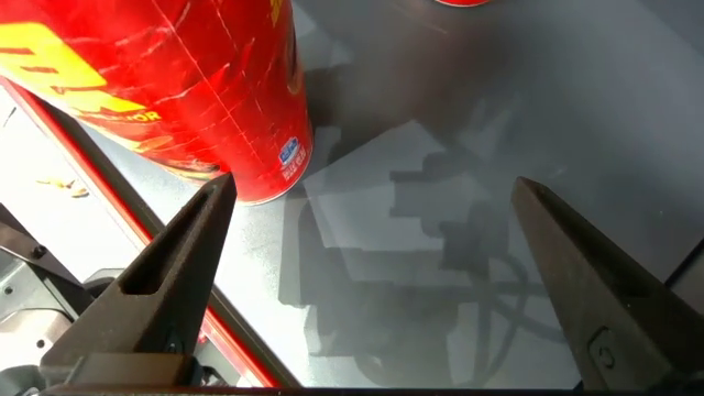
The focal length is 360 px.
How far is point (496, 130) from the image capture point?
21.3 centimetres

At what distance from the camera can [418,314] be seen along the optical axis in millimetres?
192

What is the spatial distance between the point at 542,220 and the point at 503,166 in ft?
0.382

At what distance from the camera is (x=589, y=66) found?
0.720 ft

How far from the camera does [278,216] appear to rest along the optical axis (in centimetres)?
19.8

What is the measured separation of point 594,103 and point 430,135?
102mm

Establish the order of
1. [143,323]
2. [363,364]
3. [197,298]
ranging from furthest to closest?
[363,364] > [197,298] > [143,323]

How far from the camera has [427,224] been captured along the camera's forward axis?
203mm

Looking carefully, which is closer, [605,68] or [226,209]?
[226,209]

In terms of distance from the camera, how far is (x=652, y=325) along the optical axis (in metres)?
0.068

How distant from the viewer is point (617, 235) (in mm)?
201

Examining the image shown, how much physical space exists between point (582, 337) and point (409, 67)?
0.176 metres

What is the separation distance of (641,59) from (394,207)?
174mm

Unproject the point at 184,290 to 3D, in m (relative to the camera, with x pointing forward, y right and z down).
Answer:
(0.081, -0.038, 0.021)

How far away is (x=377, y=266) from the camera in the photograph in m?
0.198

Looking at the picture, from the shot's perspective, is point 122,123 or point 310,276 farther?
point 310,276

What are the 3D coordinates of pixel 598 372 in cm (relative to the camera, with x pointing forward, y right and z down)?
(7.9, 5.5, 3.9)

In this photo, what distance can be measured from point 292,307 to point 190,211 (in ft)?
0.349

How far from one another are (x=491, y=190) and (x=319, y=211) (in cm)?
9.8

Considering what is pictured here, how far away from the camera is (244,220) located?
197 mm

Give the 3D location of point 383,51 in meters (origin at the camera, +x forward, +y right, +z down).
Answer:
(0.221, 0.020, -0.090)

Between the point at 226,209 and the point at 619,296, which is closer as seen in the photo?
the point at 619,296

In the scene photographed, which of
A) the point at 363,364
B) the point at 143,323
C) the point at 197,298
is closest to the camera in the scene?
the point at 143,323
